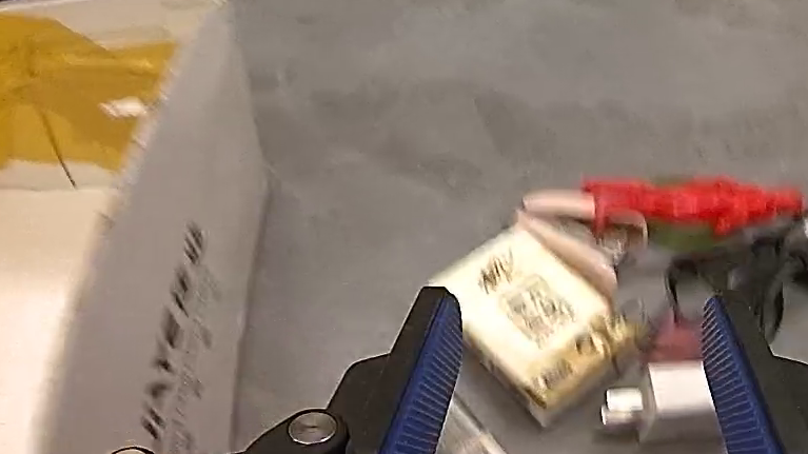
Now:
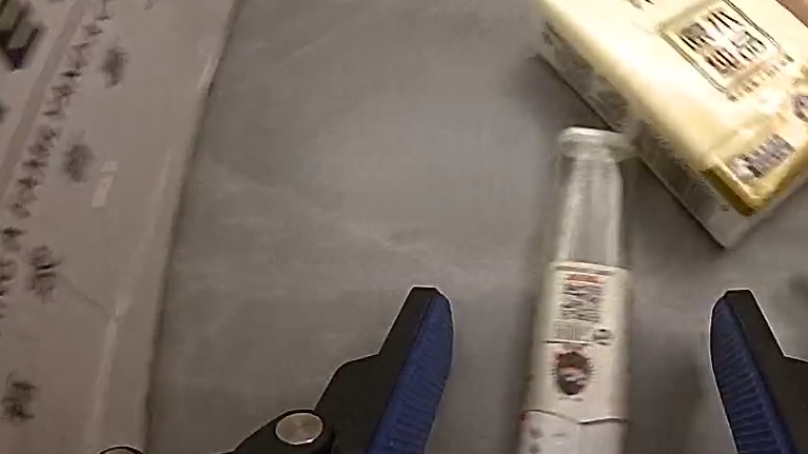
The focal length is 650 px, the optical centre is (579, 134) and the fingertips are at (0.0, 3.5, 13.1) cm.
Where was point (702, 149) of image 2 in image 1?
[520, 375]
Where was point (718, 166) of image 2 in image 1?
[529, 385]
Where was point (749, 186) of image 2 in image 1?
[545, 395]
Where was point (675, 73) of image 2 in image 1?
[507, 332]
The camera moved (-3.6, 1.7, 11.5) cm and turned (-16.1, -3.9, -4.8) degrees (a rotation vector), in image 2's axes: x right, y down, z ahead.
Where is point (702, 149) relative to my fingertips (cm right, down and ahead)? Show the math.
Match in image 1: (520, 375)
Lens distortion: small
Corrected for the turn = (520, 375) rotated by (16.1, 3.9, 4.8) degrees = (555, 178)
Disparity in x = 555 - 702 = -147 px
Pixels from centre = 555 - 579 = -24 px
Depth = (focal length × move right - pixels from centre × move ahead) / disparity = (650 × (-3.6) - (-24) × 11.5) / (-147) = (-2340 - (-276)) / (-147) = -2064 / (-147) = 14.0 cm
Right of the camera = (x - centre x) × depth / focal length = (702 - 579) × 14.0 / 650 = 2.6 cm
Down from the camera = (y - centre y) × depth / focal length = (149 - 134) × 14.0 / 650 = 0.3 cm
Offset = (right, down, depth) - fingertips = (2.6, 0.3, 14.0) - (0.0, 3.5, 13.1) = (2.6, -3.2, 0.9) cm
Between the fingers? no
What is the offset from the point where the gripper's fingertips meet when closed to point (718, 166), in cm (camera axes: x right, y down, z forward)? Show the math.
Match in image 1: (529, 385)
Lens distortion: small
Corrected for the turn = (529, 385) rotated by (16.1, 3.9, 4.8) degrees = (563, 188)
Disparity in x = 563 - 718 = -155 px
Pixels from centre = 563 - 579 = -16 px
Depth = (focal length × move right - pixels from centre × move ahead) / disparity = (650 × (-3.6) - (-16) × 11.5) / (-155) = (-2340 - (-184)) / (-155) = -2156 / (-155) = 13.9 cm
Right of the camera = (x - centre x) × depth / focal length = (718 - 579) × 13.9 / 650 = 3.0 cm
Down from the camera = (y - centre y) × depth / focal length = (166 - 134) × 13.9 / 650 = 0.7 cm
Offset = (right, down, depth) - fingertips = (3.0, 0.7, 13.9) - (0.0, 3.5, 13.1) = (3.0, -2.8, 0.8) cm
Between the fingers? no
